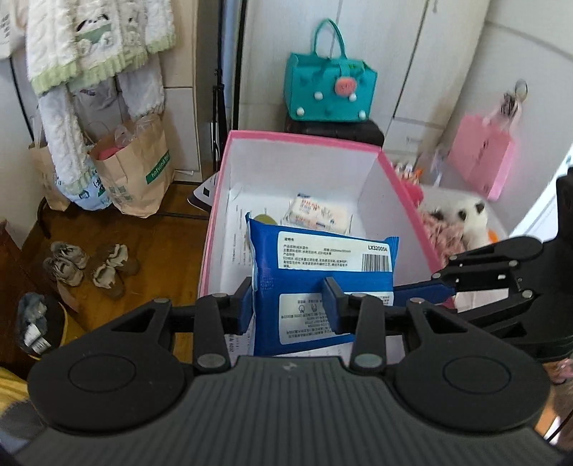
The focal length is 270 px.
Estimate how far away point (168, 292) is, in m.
0.94
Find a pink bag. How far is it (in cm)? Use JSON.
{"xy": [484, 149], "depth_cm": 84.6}
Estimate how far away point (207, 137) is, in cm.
126.8
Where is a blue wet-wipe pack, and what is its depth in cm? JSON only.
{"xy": [293, 261], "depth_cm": 15.7}
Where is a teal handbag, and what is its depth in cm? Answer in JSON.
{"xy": [323, 89], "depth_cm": 78.6}
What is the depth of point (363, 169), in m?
0.36
